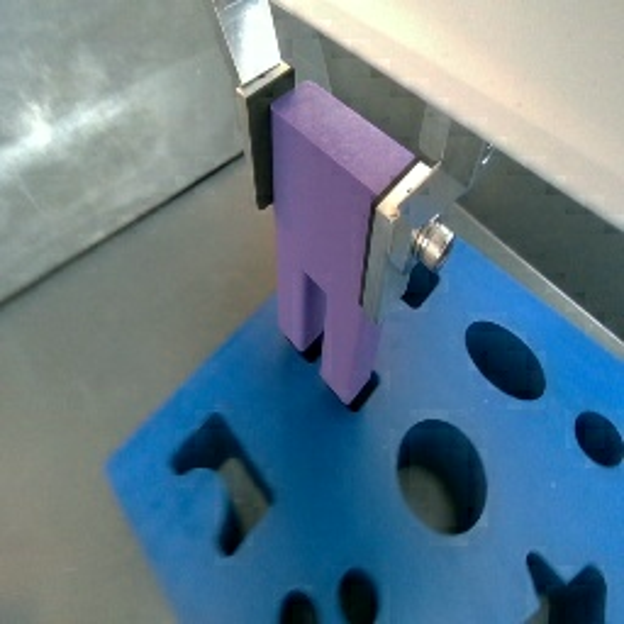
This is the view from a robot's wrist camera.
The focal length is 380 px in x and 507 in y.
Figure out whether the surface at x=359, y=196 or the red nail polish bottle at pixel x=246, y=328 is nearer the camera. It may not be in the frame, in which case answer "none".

none

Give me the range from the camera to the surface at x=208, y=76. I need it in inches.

14.4 inches

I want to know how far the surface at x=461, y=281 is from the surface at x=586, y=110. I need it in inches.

7.3 inches

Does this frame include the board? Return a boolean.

true

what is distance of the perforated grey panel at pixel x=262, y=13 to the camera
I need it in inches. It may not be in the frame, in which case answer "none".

none

